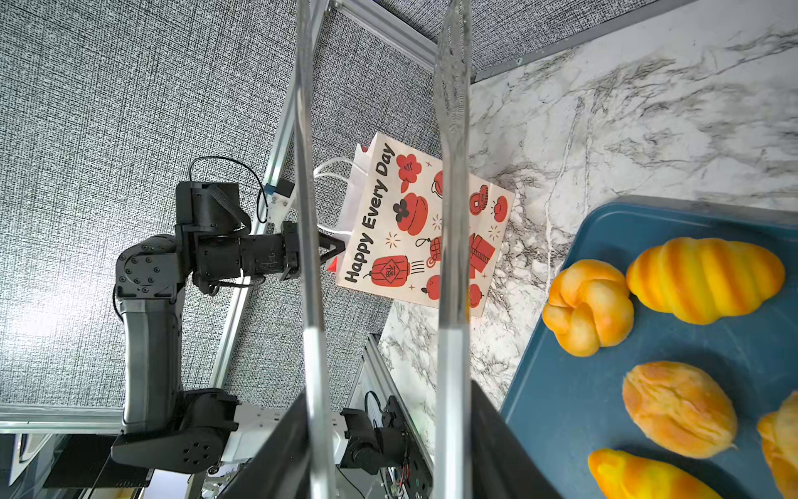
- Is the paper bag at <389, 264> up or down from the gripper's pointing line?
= down
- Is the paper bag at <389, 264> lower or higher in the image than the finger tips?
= higher
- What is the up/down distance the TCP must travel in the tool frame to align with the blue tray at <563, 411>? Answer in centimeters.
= down 22.6
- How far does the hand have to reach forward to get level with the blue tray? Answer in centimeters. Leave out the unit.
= 15.1
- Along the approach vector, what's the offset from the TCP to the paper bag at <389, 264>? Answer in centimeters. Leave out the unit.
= 28.6
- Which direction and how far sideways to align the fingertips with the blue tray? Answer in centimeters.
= right 20.5
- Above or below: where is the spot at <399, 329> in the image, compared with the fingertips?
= above
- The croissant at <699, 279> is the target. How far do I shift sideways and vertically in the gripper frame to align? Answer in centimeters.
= right 24.9, down 3.7
